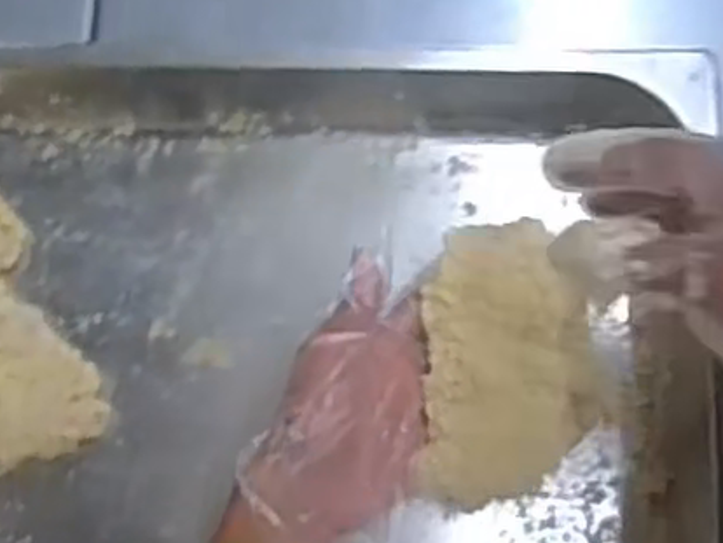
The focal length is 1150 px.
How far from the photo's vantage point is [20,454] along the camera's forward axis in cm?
62.4

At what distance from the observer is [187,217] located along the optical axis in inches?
26.35

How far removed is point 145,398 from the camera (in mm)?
649

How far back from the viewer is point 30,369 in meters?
0.62

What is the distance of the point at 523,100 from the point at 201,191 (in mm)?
208

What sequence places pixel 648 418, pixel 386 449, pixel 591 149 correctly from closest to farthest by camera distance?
pixel 591 149 < pixel 386 449 < pixel 648 418

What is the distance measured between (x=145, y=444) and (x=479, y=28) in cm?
31.8

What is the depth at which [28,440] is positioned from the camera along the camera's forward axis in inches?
24.57

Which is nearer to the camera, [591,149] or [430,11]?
[591,149]

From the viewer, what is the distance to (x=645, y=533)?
623 mm

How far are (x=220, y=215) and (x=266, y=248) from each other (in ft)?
0.11

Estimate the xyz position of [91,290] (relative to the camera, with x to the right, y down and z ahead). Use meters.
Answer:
(-0.155, 0.011, 0.662)

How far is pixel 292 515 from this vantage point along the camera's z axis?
52.4 centimetres

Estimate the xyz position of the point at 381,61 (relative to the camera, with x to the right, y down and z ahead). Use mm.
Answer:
(11, -115, 633)

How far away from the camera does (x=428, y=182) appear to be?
662mm

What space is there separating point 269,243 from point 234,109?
8.2cm

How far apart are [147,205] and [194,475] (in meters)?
0.16

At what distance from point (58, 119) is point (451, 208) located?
0.23 meters

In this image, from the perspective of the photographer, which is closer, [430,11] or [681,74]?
[681,74]

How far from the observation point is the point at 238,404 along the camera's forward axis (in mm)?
649

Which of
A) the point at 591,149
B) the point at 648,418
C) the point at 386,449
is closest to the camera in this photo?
the point at 591,149

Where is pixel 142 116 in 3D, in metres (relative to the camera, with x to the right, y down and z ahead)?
(-0.129, -0.091, 0.677)

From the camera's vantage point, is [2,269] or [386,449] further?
[2,269]
